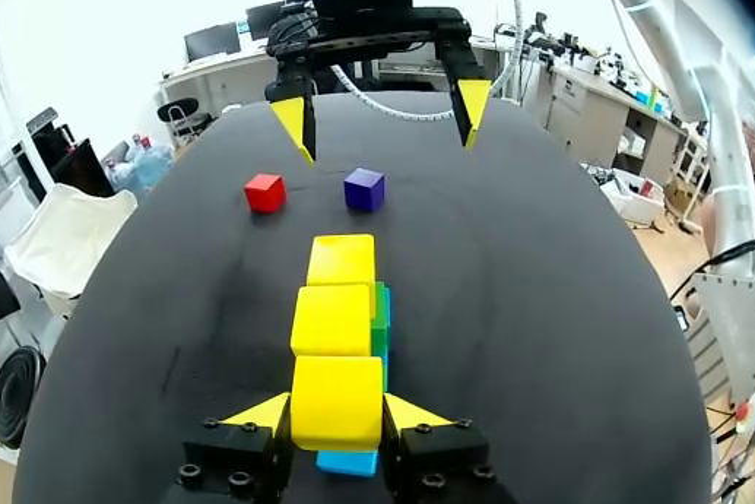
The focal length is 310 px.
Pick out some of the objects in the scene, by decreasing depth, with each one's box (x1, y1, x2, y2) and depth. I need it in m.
1. computer monitor: [184, 22, 241, 61], 2.153 m
2. black office chair: [158, 98, 215, 140], 1.686 m
3. red cube: [244, 174, 286, 213], 0.301 m
4. purple cube: [343, 168, 386, 212], 0.285 m
5. blue cube: [317, 451, 378, 478], 0.135 m

